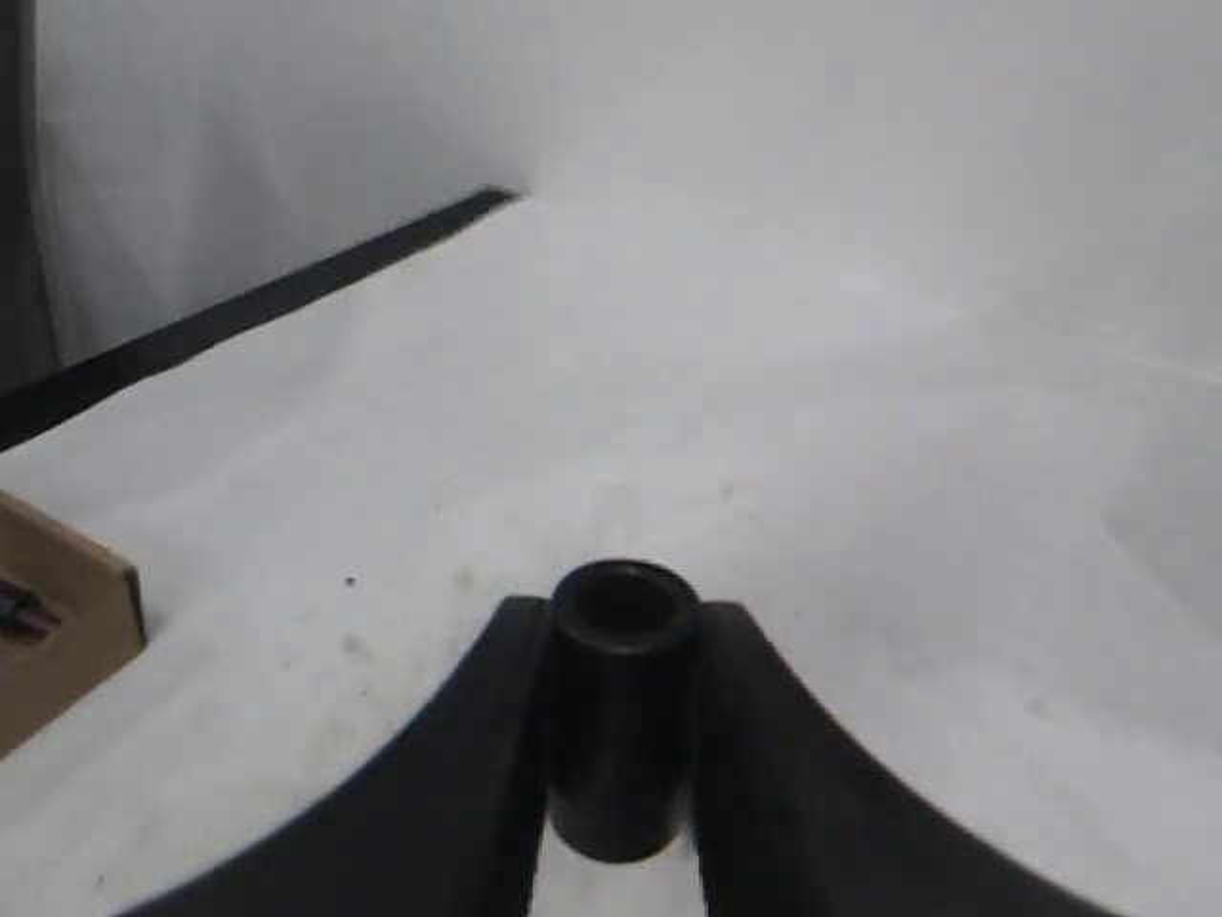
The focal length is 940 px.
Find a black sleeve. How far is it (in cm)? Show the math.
Position in the image: (623, 715)
Edge pixels: (602, 862), (631, 560)
Size in the image = √((631 − 602)² + (862 − 560)²) = 303 px
Physical size ≈ 3.6 cm
Distance from the camera = focal length × physical size ÷ size in the image = 940 × 3.6 ÷ 303 = 11.2 cm
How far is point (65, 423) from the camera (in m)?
0.49
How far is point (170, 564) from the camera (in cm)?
41.7
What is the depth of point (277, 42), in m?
0.95
